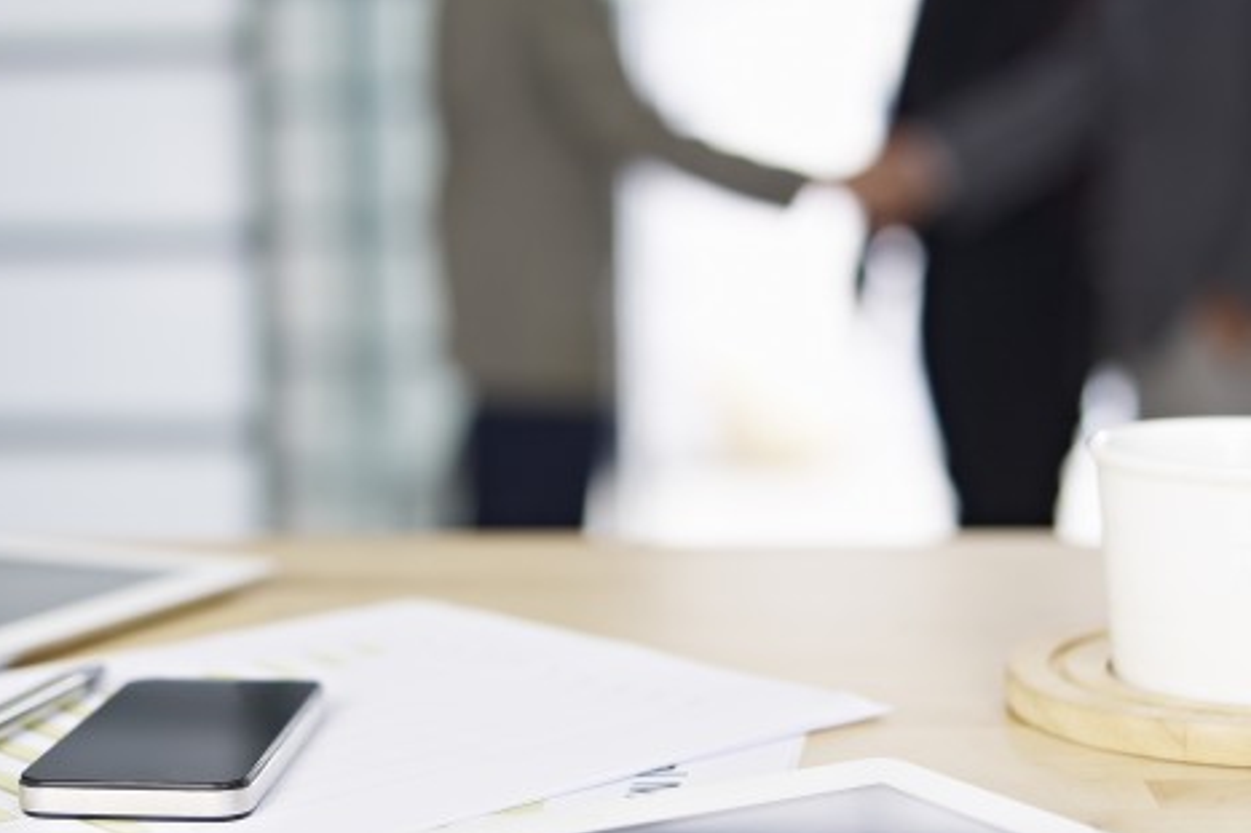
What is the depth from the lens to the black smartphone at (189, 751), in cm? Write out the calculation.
Opposite edges: (21, 806), (322, 690)
True size across the line of sight ≈ 8.9 cm
Apparent size = √((322 − 21)² + (806 − 690)²) = 323 px
Focal length ≈ 2030 px
Distance = focal length × true size ÷ apparent size = 2030 × 8.9 ÷ 323 = 55.9 cm
